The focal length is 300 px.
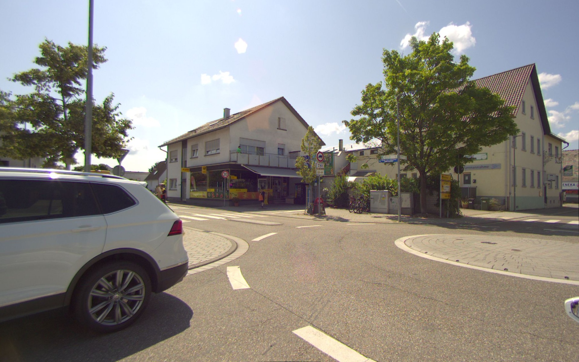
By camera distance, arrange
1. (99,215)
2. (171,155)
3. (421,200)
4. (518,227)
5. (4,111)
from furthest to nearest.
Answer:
(171,155)
(421,200)
(518,227)
(4,111)
(99,215)

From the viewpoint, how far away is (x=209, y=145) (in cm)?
2870

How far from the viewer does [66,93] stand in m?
7.71

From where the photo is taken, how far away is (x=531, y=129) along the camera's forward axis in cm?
3126

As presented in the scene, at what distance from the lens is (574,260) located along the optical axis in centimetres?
585

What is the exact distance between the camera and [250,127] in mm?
27594

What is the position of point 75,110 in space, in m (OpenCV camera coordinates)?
(-5.31, -1.72, 7.27)

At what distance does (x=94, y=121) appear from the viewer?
7036 millimetres

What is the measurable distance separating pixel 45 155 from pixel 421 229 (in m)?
12.2

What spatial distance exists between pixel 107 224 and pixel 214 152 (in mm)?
25254

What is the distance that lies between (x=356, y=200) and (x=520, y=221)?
29.8 ft

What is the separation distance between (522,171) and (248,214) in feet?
92.2

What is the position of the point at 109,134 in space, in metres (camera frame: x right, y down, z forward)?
(-4.65, -1.18, 7.58)

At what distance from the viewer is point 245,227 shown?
11.6 m

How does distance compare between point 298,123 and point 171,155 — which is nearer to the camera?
point 298,123

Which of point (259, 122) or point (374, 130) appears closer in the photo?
point (374, 130)

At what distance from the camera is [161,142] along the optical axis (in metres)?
36.7

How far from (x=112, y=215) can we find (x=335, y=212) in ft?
53.1

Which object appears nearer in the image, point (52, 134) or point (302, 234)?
point (52, 134)

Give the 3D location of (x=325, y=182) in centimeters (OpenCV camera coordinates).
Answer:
(305, -3, 2644)

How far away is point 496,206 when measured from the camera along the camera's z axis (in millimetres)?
25675

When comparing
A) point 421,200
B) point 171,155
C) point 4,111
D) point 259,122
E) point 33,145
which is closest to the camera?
point 4,111

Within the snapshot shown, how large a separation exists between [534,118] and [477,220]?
24379 millimetres
